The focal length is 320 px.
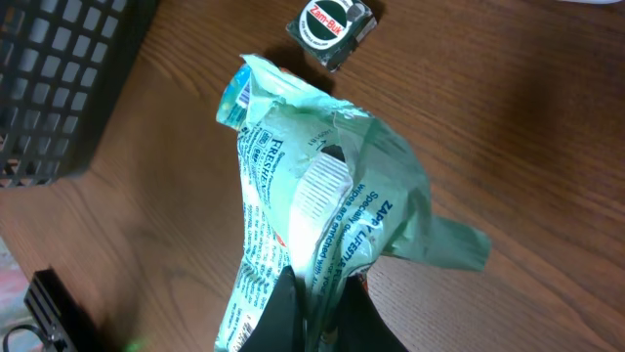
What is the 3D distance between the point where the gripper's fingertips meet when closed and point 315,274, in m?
0.021

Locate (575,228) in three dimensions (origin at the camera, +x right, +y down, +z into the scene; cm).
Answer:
(18.7, 3.8, 22.0)

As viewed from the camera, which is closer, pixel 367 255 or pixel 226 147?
pixel 367 255

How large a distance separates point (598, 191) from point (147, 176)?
470mm

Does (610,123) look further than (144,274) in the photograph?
No

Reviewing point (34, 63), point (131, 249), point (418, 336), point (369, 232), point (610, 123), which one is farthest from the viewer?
point (131, 249)

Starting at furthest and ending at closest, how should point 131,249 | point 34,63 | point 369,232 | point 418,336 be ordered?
point 131,249, point 34,63, point 418,336, point 369,232

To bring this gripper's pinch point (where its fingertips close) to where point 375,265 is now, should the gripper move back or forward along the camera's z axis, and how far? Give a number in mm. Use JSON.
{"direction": "forward", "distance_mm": 187}

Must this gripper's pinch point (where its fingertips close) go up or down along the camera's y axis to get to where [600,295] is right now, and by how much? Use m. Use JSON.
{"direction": "down", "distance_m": 0.047}

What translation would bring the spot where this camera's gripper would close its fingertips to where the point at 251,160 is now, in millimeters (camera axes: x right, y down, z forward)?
(-18, -39, 6)

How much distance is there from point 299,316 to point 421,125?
0.241 meters

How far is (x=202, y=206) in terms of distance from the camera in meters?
0.380

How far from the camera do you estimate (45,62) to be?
372 mm

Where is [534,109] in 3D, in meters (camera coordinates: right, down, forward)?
(0.169, -0.049, 0.236)

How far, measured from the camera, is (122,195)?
1.477 feet

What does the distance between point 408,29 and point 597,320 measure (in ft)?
0.856

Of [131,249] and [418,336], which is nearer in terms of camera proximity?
[418,336]

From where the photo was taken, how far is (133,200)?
43.9 centimetres

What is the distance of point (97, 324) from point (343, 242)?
53.6 cm

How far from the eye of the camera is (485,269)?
0.798 ft

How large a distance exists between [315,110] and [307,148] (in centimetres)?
2.1

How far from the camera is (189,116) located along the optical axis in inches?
15.75

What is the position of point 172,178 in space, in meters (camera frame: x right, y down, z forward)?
(-0.177, 0.005, 0.407)

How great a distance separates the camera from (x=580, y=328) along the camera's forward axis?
0.215 metres

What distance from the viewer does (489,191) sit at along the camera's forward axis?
246 mm

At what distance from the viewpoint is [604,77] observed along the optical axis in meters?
0.220

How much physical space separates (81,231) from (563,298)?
0.600 m
